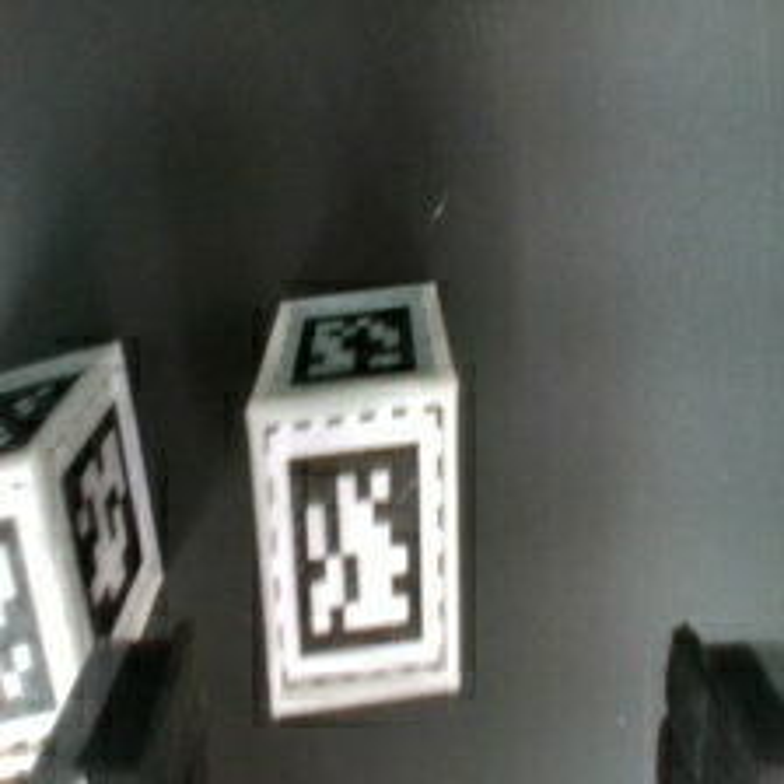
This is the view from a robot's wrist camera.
What does the block at [351, 411] measure across? I need it in inches. Reply in plain English.
I'd say 1.2in.
Please tell me the depth of the block at [351, 411] as seen from the camera. I need it in inches. Reply in plain English.
I'd estimate 3.2in.
